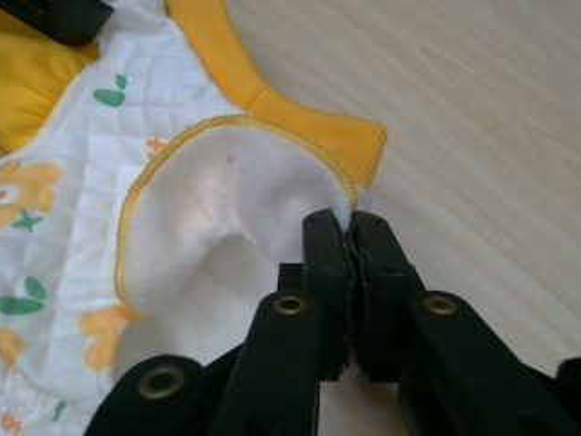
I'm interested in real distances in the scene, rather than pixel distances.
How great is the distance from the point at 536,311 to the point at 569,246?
0.126ft

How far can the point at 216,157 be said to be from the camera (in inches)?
4.32

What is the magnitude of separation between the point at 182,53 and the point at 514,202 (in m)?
0.17

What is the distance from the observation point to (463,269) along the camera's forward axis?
179 millimetres

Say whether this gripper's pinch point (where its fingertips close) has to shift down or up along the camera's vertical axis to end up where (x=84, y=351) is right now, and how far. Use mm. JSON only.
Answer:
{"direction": "down", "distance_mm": 29}

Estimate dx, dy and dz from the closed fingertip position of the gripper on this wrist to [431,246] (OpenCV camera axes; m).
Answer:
(0.053, 0.007, 0.071)

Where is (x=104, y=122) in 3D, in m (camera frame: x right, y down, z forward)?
(-0.067, -0.034, 0.144)

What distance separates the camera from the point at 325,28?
23.3cm

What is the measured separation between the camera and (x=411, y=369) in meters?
0.07

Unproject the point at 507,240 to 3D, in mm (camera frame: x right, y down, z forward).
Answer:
(104, 11, 184)

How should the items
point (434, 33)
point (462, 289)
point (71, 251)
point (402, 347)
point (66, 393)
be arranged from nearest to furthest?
point (402, 347), point (66, 393), point (71, 251), point (462, 289), point (434, 33)

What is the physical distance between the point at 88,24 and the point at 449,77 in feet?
0.59

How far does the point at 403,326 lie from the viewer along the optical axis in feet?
0.24

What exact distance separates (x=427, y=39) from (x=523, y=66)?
5.8 cm

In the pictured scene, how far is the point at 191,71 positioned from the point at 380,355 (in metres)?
0.12

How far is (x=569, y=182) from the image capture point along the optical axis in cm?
19.4

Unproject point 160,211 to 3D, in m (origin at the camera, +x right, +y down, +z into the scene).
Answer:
(-0.037, -0.002, 0.114)

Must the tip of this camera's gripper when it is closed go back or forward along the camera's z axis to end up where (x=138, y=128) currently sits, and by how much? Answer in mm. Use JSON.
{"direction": "forward", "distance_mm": 30}

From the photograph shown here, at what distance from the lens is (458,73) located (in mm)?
220

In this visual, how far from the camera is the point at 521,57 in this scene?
0.22 metres

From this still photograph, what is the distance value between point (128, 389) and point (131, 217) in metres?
0.06

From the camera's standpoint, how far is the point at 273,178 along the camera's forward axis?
0.11 m

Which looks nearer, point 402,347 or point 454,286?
point 402,347

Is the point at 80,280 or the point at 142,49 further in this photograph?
the point at 142,49

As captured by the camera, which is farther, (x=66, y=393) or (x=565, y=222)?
(x=565, y=222)

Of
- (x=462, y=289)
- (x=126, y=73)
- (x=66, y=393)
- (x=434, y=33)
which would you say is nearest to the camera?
(x=66, y=393)

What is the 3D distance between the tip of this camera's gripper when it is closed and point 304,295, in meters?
0.04
